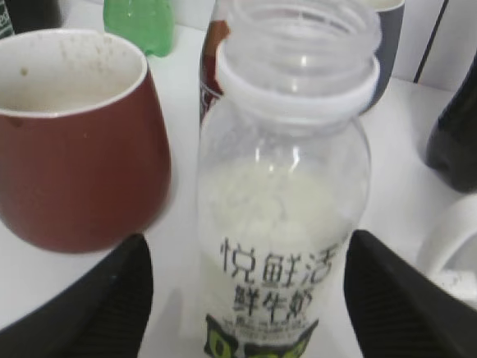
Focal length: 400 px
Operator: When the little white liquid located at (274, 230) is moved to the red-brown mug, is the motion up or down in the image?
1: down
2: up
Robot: 2
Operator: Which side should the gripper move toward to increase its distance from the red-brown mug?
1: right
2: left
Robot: 1
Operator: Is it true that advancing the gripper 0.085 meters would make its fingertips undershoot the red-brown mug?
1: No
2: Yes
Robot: 1
